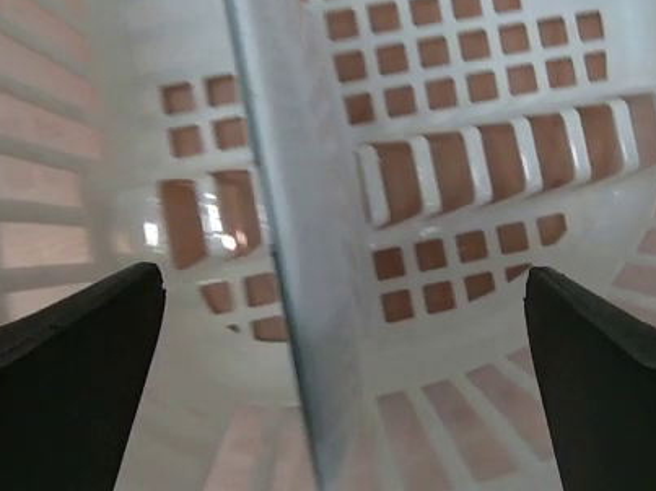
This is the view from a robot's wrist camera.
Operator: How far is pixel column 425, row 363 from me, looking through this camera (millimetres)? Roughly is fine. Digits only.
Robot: 313
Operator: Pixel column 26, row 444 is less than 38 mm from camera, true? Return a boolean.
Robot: False
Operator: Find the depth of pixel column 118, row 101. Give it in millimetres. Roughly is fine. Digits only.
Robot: 307
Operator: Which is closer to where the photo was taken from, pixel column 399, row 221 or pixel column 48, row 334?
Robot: pixel column 48, row 334
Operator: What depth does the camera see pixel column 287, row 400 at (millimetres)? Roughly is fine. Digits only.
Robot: 310
